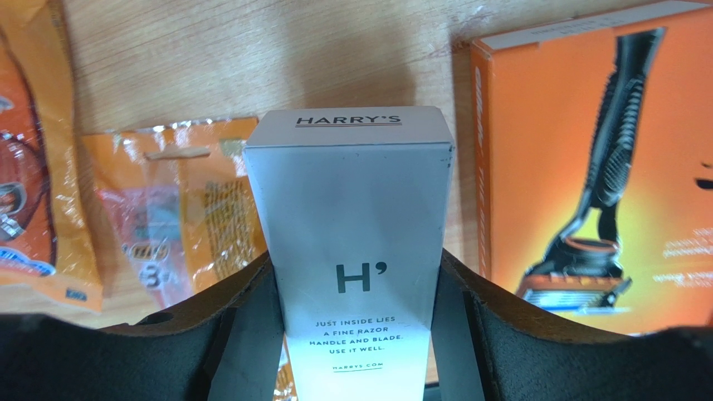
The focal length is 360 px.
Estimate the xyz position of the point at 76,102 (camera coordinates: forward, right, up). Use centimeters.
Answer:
(13.7, -10.9, 3.9)

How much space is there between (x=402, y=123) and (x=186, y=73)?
0.277ft

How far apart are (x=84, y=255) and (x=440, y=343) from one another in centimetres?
15.5

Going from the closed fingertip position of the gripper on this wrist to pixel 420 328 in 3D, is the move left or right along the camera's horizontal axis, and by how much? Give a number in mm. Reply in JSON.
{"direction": "right", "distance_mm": 23}

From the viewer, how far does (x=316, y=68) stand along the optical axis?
13.0cm

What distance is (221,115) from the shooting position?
14.0 centimetres

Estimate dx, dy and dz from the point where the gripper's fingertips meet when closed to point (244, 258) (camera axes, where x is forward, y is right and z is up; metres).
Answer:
(0.004, -0.049, -0.004)

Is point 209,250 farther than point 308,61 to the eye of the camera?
Yes

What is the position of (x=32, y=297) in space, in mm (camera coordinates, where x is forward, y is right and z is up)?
(196, -180, -51)

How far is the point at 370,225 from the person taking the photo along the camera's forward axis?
0.109 meters

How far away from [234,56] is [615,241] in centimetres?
16.2

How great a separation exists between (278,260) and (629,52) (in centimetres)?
12.2

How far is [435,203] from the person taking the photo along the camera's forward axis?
104 millimetres

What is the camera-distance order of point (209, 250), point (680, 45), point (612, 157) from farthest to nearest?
point (209, 250), point (612, 157), point (680, 45)

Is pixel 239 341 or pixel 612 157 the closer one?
pixel 239 341

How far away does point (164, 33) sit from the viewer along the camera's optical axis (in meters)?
0.124

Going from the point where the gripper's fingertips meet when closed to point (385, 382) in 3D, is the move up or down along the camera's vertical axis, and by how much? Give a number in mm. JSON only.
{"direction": "down", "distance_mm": 57}

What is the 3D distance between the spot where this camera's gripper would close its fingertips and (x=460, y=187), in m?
0.051

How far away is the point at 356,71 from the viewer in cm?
13.1

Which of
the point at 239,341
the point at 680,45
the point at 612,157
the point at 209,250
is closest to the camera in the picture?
the point at 239,341

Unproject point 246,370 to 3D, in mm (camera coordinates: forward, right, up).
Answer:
(86, -28, -40)

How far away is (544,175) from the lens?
0.127 meters

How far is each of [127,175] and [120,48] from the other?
5.0 centimetres

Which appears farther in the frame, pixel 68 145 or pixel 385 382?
pixel 385 382

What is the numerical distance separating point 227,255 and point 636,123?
0.516 feet

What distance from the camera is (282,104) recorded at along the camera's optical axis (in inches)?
5.41

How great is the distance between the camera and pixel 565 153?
122 millimetres
